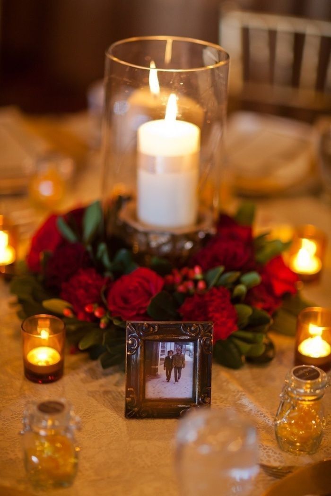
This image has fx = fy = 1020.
Between the point at <183, 78> and the framed photograph at pixel <168, 368>, the distance is 0.4 meters.
Between the amber glass votive holder at pixel <43, 348> and the clear glass candle holder at pixel <163, 140>, the distance is 0.3 meters.
Between the point at <241, 171> and the white pillar candle at pixel <168, 170>, the distance is 0.5 meters.
